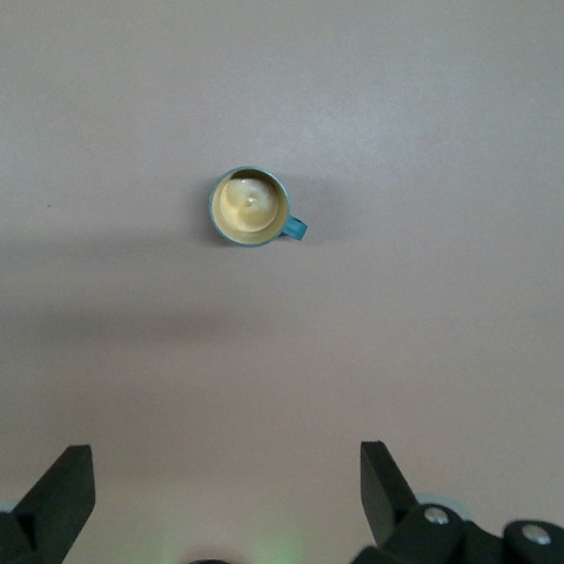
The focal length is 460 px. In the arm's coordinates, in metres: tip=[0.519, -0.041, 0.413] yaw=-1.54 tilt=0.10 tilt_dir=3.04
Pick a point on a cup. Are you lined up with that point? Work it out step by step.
Cup: pixel (249, 202)
Going straight down, the gripper lands at: (251, 259)
Offset right in the image ≈ -0.001 m
Offset up in the image ≈ 0.072 m
Image right, in the arm's axes = (cos(yaw), sin(yaw)) = (cos(-1.54), sin(-1.54)) = (0.031, -1.000)
Image up, in the arm's axes = (-sin(yaw), cos(yaw)) = (1.000, 0.031)
Move = offset right * image right + offset up * image up = -0.001 * (0.031, -1.000) + 0.072 * (1.000, 0.031) = (0.072, 0.003) m
Target = tip + move = (0.519, -0.041) + (0.072, 0.003) = (0.591, -0.038) m
Distance to move = sqrt(0.072^2 + 0.003^2) = 0.072 m
Lined up (within 0.02 m)? 0.072 >= 0.02, so no
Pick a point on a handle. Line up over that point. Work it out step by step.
Handle: pixel (294, 228)
Going straight down, the gripper lands at: (251, 259)
Offset right in the image ≈ 0.052 m
Offset up in the image ≈ 0.041 m
Image right, in the arm's axes = (cos(yaw), sin(yaw)) = (cos(-1.54), sin(-1.54)) = (0.031, -1.000)
Image up, in the arm's axes = (-sin(yaw), cos(yaw)) = (1.000, 0.031)
Move = offset right * image right + offset up * image up = 0.052 * (0.031, -1.000) + 0.041 * (1.000, 0.031) = (0.043, -0.051) m
Target = tip + move = (0.519, -0.041) + (0.043, -0.051) = (0.562, -0.092) m
Distance to move = sqrt(0.043^2 + (-0.051)^2) = 0.067 m
Lined up already (within 0.02 m)? 0.067 >= 0.02, so no
